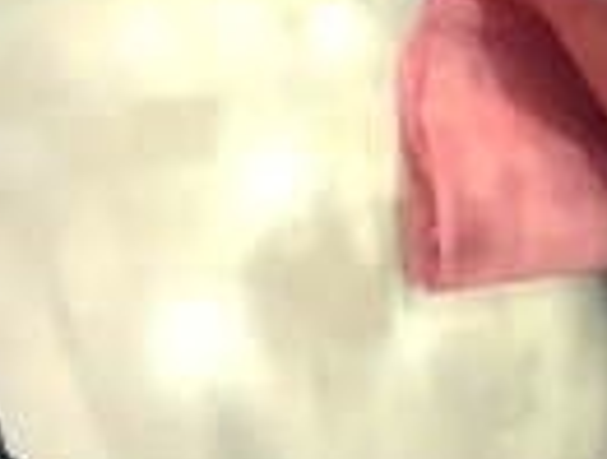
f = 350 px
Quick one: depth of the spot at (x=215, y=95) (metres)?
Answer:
0.237 meters, roughly.
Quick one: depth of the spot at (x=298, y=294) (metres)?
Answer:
0.226 meters, roughly.
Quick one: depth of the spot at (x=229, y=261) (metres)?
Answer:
0.226 meters, roughly.
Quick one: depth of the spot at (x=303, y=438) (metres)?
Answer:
0.217 meters, roughly.
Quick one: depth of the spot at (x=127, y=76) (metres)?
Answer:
0.236 meters, roughly.
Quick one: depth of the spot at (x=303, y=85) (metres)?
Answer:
0.239 meters, roughly.
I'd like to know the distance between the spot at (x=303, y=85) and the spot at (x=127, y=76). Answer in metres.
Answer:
Estimated: 0.128 meters.
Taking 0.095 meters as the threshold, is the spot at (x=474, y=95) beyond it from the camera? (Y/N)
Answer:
Y
